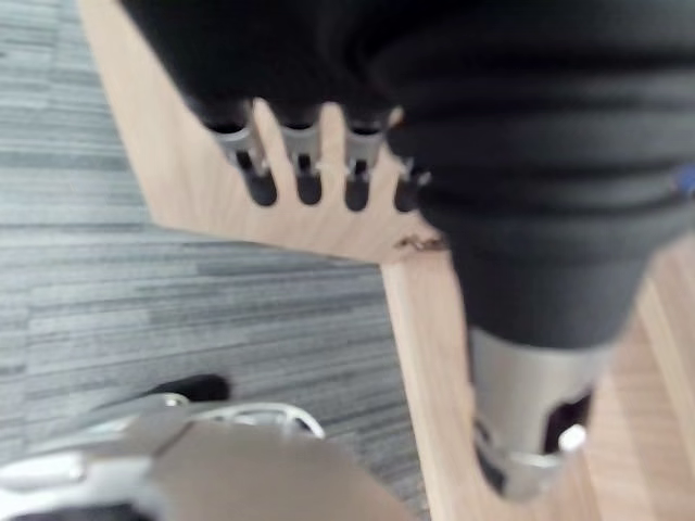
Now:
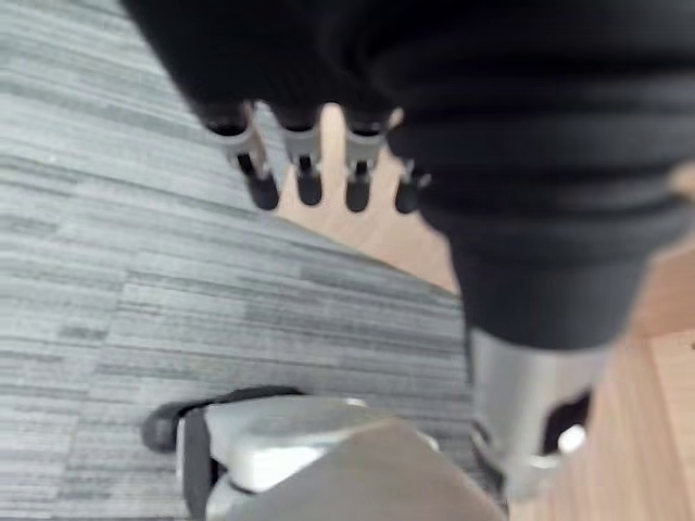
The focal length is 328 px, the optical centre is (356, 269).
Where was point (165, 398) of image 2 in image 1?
[94, 406]
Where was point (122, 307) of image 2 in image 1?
[32, 341]
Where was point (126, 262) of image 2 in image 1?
[24, 300]
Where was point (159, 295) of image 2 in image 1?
[63, 323]
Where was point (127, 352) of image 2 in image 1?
[49, 377]
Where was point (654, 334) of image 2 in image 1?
hidden
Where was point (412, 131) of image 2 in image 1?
on the gripper
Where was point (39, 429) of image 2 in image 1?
out of view
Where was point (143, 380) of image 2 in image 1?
[70, 396]
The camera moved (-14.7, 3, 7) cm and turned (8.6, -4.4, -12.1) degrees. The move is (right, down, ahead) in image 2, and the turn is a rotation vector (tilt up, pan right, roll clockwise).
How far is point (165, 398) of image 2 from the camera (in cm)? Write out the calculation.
Same point in image 1: (94, 406)
Lens distortion: small
Without the rotation = (94, 406) rotated by (-8.6, 4.4, 12.1) degrees = (91, 399)
Parallax in x = 91 - 165 = -74 px
Pixels from centre = 91 - 356 = -265 px
Depth = (focal length * move right - pixels from centre * move ahead) / parallax = (328 * (-14.7) - (-265) * 7) / (-74) = (-4821.6 - (-1855)) / (-74) = -2966.6 / (-74) = 40.1 cm
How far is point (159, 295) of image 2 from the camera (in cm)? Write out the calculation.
Same point in image 1: (63, 323)
Lens distortion: small
Without the rotation = (63, 323) rotated by (-8.6, 4.4, 12.1) degrees = (90, 311)
Parallax in x = 90 - 159 = -69 px
Pixels from centre = 90 - 356 = -266 px
Depth = (focal length * move right - pixels from centre * move ahead) / parallax = (328 * (-14.7) - (-266) * 7) / (-69) = (-4821.6 - (-1862)) / (-69) = -2959.6 / (-69) = 42.9 cm
